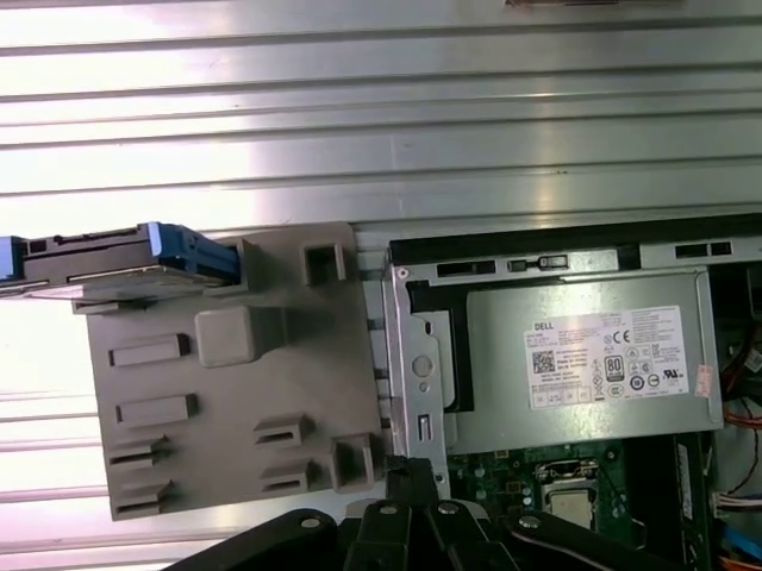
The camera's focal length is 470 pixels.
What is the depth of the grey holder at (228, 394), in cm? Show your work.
Actual size ≈ 21.6 cm
Edge pixels: (95, 387), (370, 352)
Size in pixels = sqrt((370 - 95)^2 + (387 - 352)^2) = 277 px
Distance from the camera = focal length * actual size / size in pixels = 470 * 21.6 / 277 = 36.6 cm
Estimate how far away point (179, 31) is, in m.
0.38
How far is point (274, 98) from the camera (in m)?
0.38
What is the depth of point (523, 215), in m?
0.38
